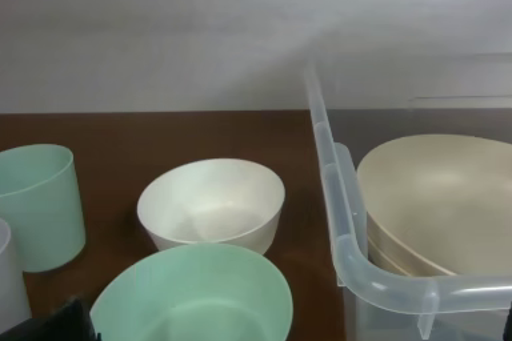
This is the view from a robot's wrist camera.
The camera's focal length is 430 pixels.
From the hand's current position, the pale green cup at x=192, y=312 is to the left.
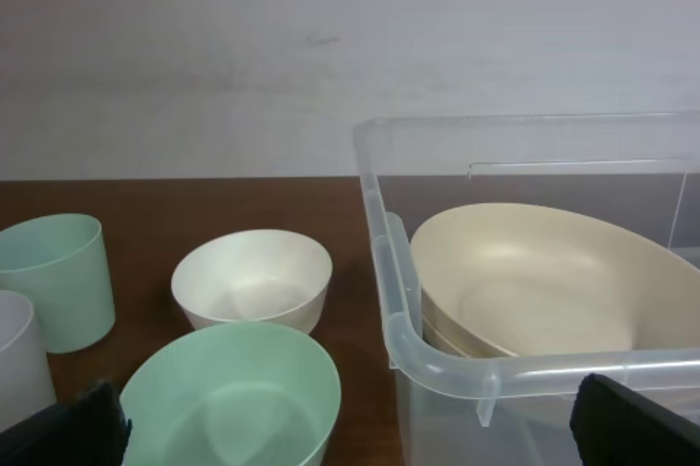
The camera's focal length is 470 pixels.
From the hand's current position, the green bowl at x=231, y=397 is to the left.
